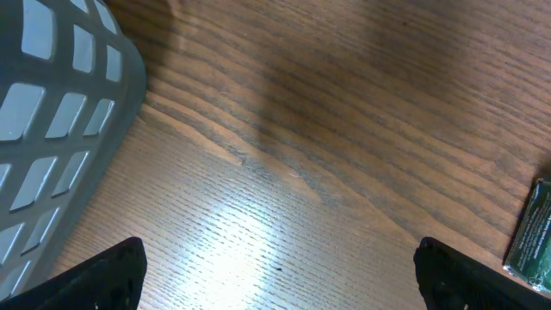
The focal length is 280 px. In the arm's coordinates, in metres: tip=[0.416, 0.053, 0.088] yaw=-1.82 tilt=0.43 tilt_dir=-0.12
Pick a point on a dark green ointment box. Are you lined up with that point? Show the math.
Dark green ointment box: at (527, 265)
Where the gripper would land: (285, 200)
Error right in the image ≈ 0.150 m
Error up in the image ≈ -0.035 m
Image right, in the arm's axes = (cos(yaw), sin(yaw)) = (cos(-1.82), sin(-1.82)) = (-0.247, -0.969)
Image up, in the arm's axes = (-sin(yaw), cos(yaw)) = (0.969, -0.247)
Move = error right × image right + error up × image up = 0.150 × (-0.247, -0.969) + (-0.035) × (0.969, -0.247) = (-0.071, -0.137) m
Goal = tip + move = (0.416, 0.053) + (-0.071, -0.137) = (0.345, -0.084) m
Distance to move = √((-0.071)² + (-0.137)²) = 0.154 m
Lined up (within 0.02 m)? 0.154 ≥ 0.02, so no
